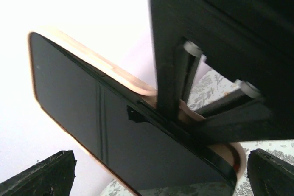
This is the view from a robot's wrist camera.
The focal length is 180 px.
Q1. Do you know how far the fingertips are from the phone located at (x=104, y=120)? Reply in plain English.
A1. I'd put it at 4.1 cm.

